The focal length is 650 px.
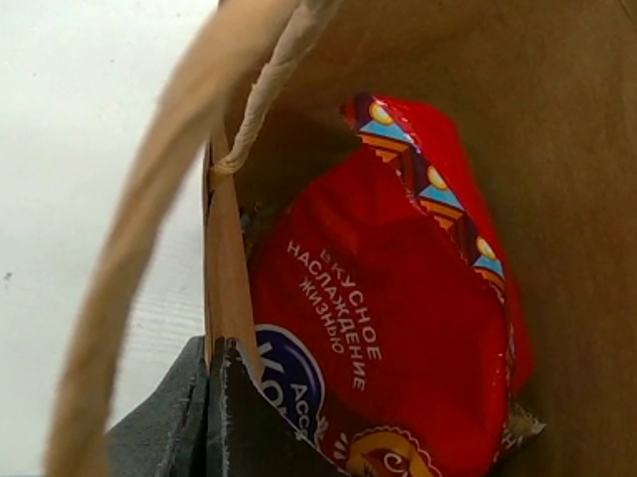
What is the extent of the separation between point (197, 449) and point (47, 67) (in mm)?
406

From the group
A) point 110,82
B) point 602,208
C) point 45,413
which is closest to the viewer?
point 602,208

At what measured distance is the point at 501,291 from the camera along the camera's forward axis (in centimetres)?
20.3

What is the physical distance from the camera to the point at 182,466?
0.077 metres

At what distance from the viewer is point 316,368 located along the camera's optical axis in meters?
0.220

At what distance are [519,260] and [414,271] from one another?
0.194 ft

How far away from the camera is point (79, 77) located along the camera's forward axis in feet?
1.388

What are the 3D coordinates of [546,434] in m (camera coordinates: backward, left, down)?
(-0.237, -0.080, 0.069)

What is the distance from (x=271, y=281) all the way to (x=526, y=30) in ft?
0.389

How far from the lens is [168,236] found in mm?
396

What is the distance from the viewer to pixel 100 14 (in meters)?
0.438

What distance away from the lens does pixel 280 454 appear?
8.2 cm

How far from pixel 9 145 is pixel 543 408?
34.9 centimetres

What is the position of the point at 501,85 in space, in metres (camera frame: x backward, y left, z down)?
(-0.236, -0.064, -0.054)

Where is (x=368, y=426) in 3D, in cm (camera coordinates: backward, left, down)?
(-21.2, -1.6, 6.1)

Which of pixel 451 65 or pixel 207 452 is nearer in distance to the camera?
pixel 207 452

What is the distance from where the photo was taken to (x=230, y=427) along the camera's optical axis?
0.091 metres

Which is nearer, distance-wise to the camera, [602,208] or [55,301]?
[602,208]

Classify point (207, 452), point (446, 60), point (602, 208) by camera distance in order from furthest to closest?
point (446, 60)
point (602, 208)
point (207, 452)

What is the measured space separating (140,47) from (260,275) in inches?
10.58

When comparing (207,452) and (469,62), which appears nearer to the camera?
(207,452)

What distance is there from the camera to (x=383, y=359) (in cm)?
21.4
